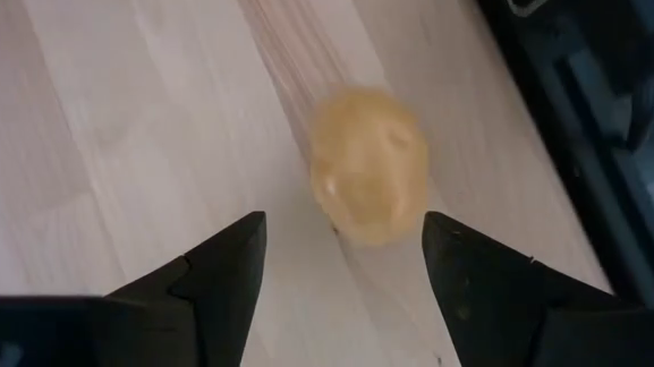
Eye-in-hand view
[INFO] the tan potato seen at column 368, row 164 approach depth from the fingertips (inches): 1.1
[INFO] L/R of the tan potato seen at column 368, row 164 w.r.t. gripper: right
